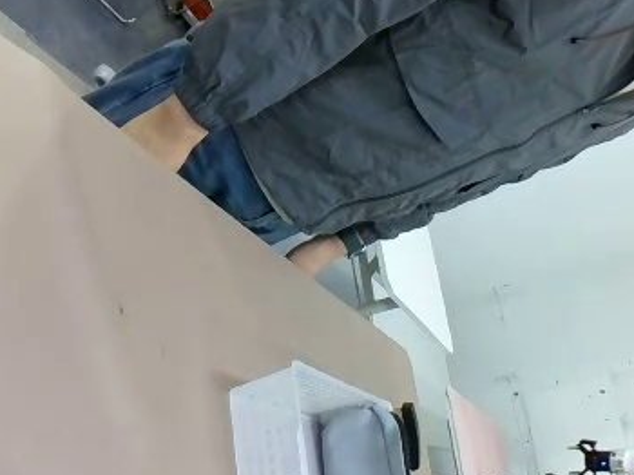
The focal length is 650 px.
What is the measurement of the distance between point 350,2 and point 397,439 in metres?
0.475

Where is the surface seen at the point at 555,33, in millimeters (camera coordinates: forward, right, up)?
(647, 248, 224)

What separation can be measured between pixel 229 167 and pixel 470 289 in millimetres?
3355

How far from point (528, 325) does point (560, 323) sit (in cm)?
20.0

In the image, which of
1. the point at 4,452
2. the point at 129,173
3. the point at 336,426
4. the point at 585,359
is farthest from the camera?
the point at 585,359

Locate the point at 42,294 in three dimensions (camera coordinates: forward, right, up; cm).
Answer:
(41.5, -18.6, -3.4)

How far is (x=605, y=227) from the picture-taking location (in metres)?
3.448

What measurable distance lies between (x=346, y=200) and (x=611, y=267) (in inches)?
130.94

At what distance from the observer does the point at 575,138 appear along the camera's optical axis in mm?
810

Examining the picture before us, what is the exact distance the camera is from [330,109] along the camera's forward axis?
2.475ft

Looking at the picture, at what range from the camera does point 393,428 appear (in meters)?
0.727

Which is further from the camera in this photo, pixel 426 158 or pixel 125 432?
pixel 426 158

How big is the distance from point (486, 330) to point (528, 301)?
0.313 meters

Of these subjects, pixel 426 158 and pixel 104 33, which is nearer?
pixel 426 158

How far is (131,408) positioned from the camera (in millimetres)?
459

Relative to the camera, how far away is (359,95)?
2.434 ft

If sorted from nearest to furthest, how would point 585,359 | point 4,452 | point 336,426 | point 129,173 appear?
point 4,452
point 129,173
point 336,426
point 585,359

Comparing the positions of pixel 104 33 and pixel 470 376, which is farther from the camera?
pixel 470 376

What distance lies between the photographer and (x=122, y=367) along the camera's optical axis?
46.7 cm

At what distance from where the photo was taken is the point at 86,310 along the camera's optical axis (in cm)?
45.1

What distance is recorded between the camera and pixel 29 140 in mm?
447

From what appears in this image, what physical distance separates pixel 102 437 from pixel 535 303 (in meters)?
3.684

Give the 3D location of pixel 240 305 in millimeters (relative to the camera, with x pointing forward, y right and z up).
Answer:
(675, -81, -69)
